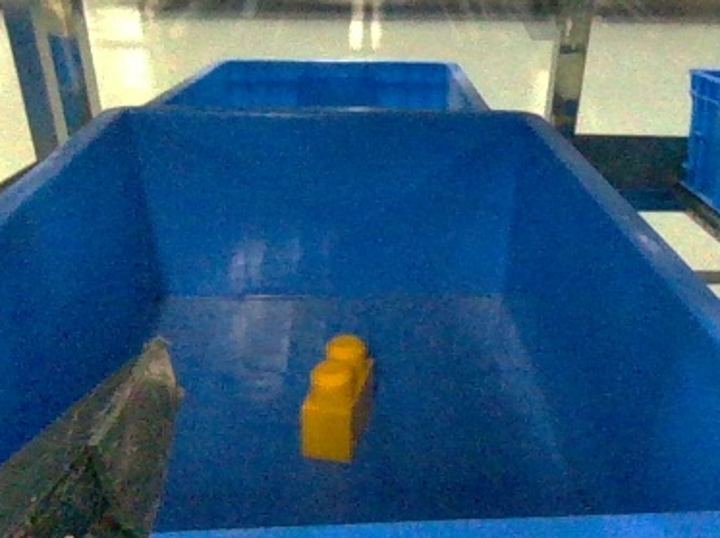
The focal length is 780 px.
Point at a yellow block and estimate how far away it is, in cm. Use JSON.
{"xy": [342, 376], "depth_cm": 47.8}
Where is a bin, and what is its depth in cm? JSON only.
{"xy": [583, 477], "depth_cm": 46.9}
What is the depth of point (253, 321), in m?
0.649
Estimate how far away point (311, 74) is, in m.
1.081
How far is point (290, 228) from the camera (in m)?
0.669
